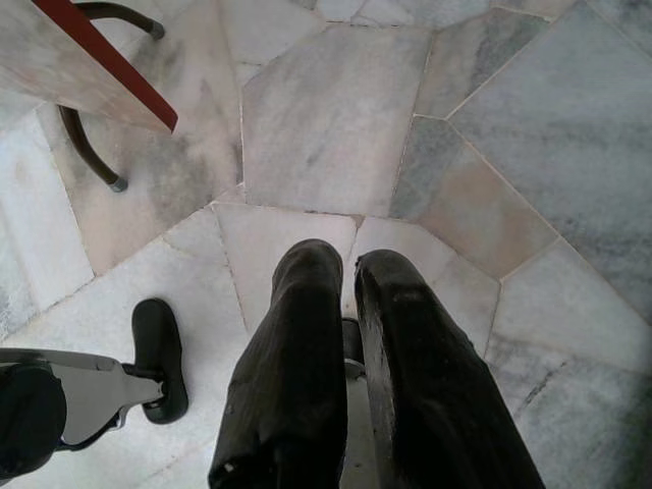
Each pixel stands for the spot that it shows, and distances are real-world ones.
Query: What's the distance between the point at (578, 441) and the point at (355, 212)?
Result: Close to 18.8 inches.
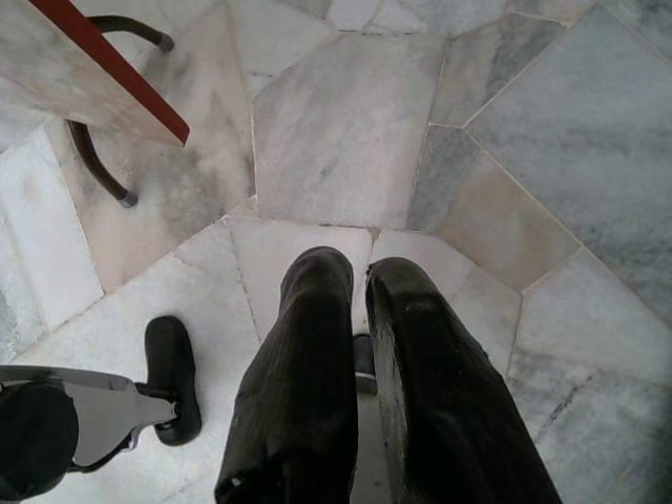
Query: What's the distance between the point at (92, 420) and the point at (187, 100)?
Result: Close to 20.1 inches.
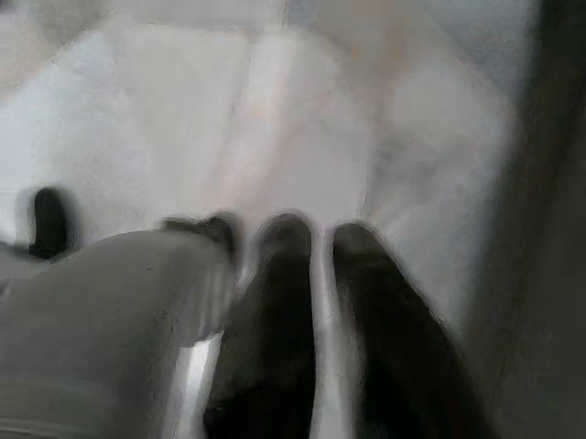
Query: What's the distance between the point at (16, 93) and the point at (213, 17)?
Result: Close to 13.4 inches.
